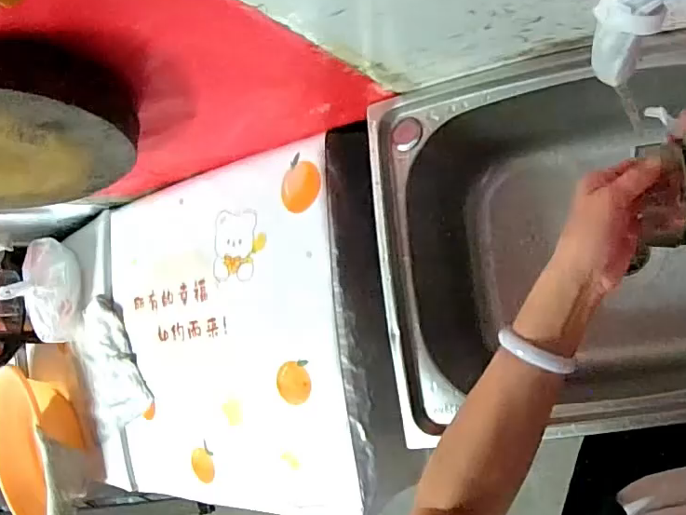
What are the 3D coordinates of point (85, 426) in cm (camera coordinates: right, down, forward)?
(-51.7, 29.5, 98.6)

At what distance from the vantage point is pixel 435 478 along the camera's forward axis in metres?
0.394

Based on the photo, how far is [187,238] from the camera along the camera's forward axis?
33.48 inches

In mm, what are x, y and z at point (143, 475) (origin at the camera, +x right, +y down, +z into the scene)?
(-372, 352, 900)

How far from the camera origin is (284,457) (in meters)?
0.729

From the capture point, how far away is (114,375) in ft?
3.038

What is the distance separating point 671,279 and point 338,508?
0.517 metres

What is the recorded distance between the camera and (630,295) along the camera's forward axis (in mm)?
653

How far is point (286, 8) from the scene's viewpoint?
2.450 ft

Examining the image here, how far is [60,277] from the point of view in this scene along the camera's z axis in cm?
93.0

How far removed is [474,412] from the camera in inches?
15.76

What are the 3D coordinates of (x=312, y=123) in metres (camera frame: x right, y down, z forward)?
(-0.043, -0.161, 0.696)

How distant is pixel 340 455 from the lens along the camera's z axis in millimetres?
681
